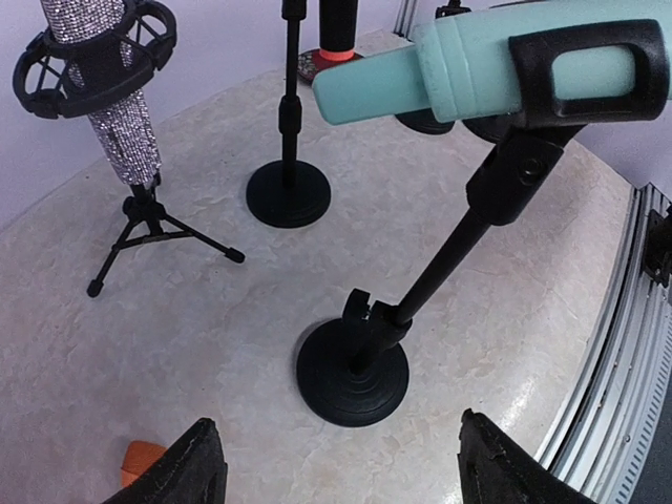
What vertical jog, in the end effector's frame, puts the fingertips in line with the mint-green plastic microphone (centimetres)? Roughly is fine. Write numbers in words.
up by nine centimetres

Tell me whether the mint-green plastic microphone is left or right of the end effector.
right

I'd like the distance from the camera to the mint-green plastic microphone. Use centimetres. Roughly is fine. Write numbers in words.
ten centimetres

